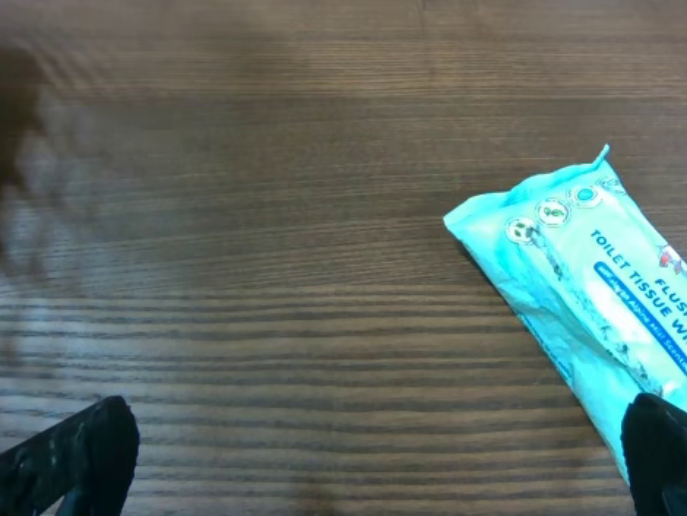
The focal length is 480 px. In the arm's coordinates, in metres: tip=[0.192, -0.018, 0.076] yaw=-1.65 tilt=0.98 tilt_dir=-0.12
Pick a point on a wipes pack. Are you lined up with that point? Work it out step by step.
Wipes pack: at (626, 319)
Where the gripper would land if lowered vertically: (363, 469)
Offset right in the picture ≈ 0.094 m
Offset up in the picture ≈ 0.049 m
Picture right, in the arm's axes = (cos(yaw), sin(yaw)) = (cos(-1.65), sin(-1.65)) = (-0.079, -0.997)
Picture up, in the arm's axes = (-sin(yaw), cos(yaw)) = (0.997, -0.079)
Move = offset right × picture right + offset up × picture up = 0.094 × (-0.079, -0.997) + 0.049 × (0.997, -0.079) = (0.041, -0.098) m
Goal = tip + move = (0.192, -0.018) + (0.041, -0.098) = (0.233, -0.116) m
Length of the move = √(0.041² + (-0.098)²) = 0.106 m
Lined up (within 0.02 m)? 0.106 ≥ 0.02, so no
